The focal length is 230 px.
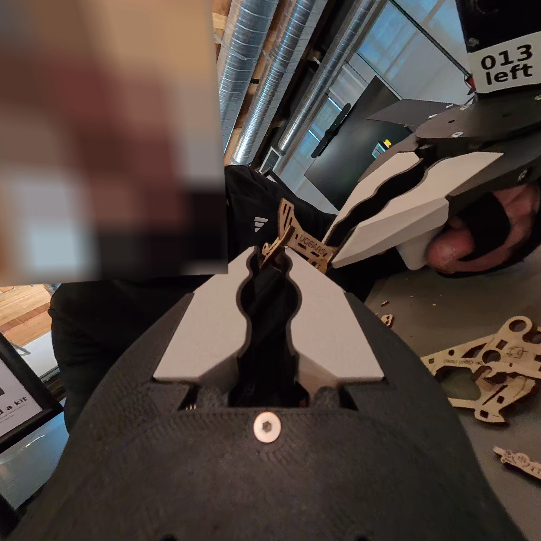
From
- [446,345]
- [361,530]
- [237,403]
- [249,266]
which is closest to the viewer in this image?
[361,530]

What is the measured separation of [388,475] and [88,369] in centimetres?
37.6

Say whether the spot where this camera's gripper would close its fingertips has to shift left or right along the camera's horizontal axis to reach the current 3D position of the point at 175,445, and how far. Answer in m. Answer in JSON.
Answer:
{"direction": "left", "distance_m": 0.020}

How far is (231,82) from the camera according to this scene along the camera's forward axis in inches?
107.24

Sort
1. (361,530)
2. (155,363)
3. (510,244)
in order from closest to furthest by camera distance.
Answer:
1. (361,530)
2. (155,363)
3. (510,244)

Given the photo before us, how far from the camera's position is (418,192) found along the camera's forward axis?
0.417 ft

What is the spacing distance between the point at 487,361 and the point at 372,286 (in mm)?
286

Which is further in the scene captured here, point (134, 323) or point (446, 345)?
point (134, 323)

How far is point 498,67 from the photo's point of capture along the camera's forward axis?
0.139 metres

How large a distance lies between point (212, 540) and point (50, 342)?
5.237 metres

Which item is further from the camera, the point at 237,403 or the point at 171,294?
the point at 237,403

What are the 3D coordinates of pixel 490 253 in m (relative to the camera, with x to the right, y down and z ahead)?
(0.159, -0.013, 0.164)

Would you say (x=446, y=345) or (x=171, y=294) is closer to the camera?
(x=446, y=345)

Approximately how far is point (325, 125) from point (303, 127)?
21.98 inches

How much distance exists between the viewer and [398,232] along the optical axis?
0.406 ft

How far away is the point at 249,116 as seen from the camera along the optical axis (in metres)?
3.543

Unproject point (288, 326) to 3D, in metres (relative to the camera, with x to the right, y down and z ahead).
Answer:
(0.007, 0.020, 0.080)

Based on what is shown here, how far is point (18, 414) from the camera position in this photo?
1.379ft

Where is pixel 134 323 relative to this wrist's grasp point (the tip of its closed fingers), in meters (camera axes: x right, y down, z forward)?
(-0.190, 0.088, 0.164)

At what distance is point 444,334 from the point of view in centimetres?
19.2

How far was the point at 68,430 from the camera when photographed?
279mm

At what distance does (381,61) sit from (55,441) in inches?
294.30

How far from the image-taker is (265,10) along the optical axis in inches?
88.88

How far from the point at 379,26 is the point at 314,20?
198.9cm

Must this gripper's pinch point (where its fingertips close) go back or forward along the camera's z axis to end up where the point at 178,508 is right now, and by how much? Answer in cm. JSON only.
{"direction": "back", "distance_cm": 11.3}

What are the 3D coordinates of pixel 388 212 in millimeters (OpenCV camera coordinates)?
(66, -32, 127)

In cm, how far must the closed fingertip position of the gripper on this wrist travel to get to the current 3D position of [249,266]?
4.2
